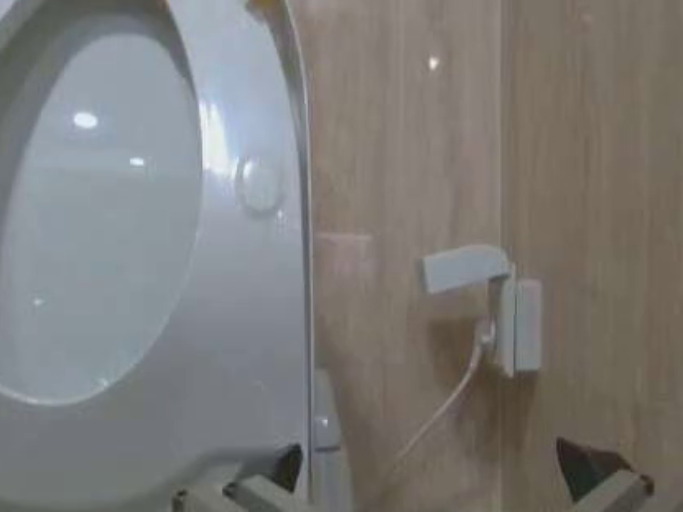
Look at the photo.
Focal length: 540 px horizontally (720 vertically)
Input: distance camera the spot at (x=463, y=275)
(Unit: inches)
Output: 27.4in
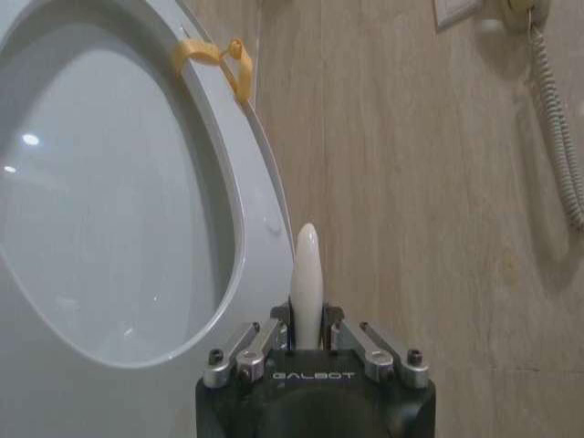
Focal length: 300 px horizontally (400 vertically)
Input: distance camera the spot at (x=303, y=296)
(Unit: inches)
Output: 7.8in
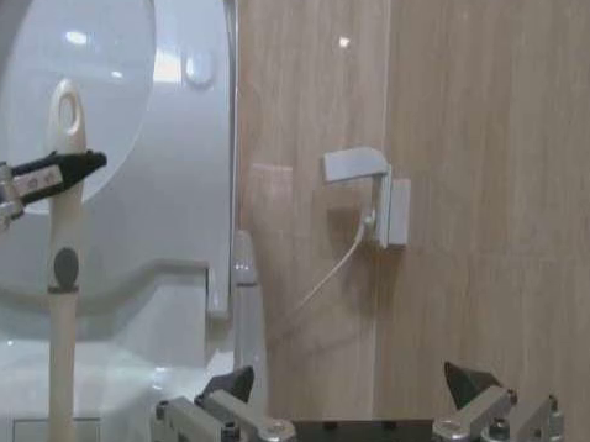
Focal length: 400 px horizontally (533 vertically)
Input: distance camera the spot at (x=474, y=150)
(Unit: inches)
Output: 19.5in
